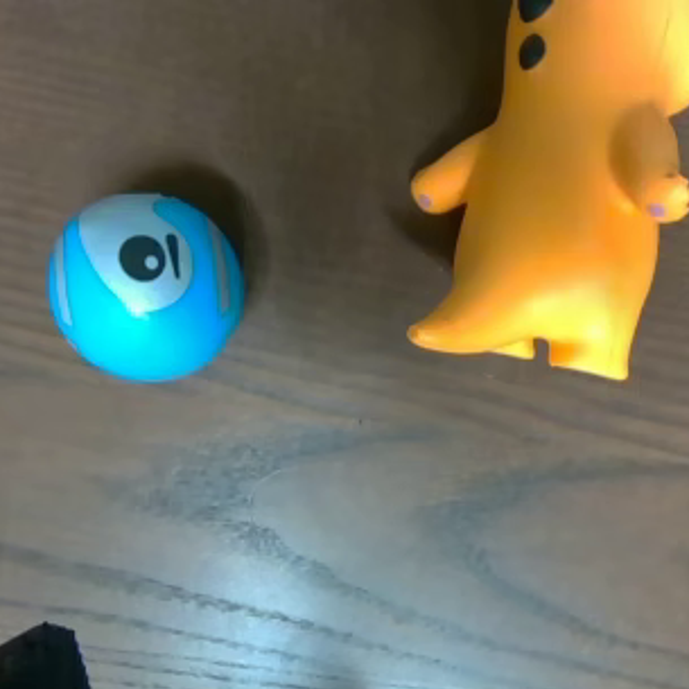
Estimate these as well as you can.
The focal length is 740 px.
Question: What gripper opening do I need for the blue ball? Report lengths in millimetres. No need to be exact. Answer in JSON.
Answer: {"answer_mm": 56}

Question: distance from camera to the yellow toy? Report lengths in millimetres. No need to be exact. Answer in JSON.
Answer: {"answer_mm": 209}

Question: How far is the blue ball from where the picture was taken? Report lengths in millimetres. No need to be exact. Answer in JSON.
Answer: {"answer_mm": 207}

